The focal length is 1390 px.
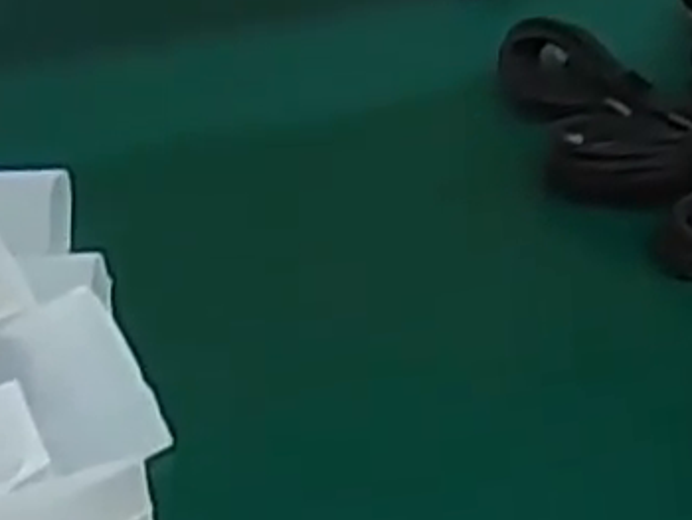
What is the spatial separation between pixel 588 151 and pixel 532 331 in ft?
0.251

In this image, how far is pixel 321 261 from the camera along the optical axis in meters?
0.527

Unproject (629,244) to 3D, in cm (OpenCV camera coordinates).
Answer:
(10.4, -0.6, 50.6)

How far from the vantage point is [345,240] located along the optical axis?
0.534 meters

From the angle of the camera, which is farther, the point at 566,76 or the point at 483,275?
the point at 566,76

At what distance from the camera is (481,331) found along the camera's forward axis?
0.495 m

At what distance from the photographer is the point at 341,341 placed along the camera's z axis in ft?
1.645

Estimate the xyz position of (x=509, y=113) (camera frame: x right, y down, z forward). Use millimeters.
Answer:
(67, -60, 571)

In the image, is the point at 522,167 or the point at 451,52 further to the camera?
the point at 451,52

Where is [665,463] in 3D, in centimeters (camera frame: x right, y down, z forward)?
(10.5, 6.7, 45.1)

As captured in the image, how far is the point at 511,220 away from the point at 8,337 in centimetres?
19.1

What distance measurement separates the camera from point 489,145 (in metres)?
0.559

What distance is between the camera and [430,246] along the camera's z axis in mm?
524

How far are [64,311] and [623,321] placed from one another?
0.192 metres

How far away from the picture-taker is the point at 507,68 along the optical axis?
565 millimetres

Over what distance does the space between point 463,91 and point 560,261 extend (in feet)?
0.366

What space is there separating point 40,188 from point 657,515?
23.7 centimetres

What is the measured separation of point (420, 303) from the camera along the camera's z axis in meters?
0.505

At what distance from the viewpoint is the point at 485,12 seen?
61.9cm

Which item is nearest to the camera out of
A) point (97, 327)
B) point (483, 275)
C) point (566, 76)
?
point (97, 327)

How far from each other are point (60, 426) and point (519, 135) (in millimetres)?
224

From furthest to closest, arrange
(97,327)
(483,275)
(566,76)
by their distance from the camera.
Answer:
(566,76) > (483,275) > (97,327)
